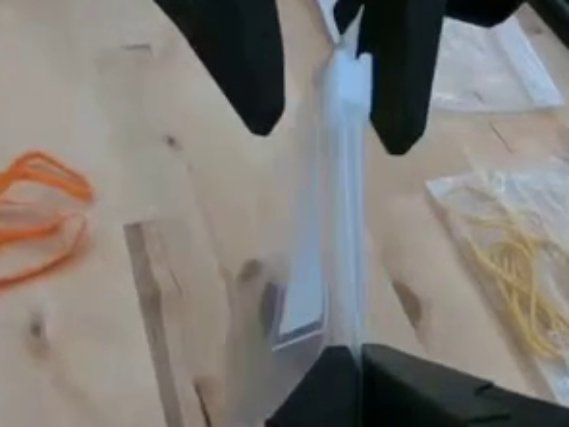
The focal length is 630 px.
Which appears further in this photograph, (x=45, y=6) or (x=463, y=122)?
(x=45, y=6)

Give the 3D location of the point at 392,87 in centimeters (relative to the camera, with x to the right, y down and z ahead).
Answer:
(2.6, -3.0, 15.3)

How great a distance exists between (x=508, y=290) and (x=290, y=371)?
132mm

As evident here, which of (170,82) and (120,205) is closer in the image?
(120,205)

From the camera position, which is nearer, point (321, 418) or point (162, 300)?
point (321, 418)

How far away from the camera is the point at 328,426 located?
73 mm

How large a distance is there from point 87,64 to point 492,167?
0.898ft

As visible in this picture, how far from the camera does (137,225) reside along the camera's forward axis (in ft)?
1.126

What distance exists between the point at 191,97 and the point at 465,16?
0.738 ft

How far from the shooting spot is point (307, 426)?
0.073 m

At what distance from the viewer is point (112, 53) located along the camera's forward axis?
43.5 cm

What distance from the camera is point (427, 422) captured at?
2.82 inches

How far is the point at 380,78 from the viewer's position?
15.9cm

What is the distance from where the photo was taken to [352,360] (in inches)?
3.81

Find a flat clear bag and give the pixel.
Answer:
(541,279)

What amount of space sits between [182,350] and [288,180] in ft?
0.413

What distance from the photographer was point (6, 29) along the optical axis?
1.445ft

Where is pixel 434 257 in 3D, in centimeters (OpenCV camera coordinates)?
(8.4, 2.5, 34.9)
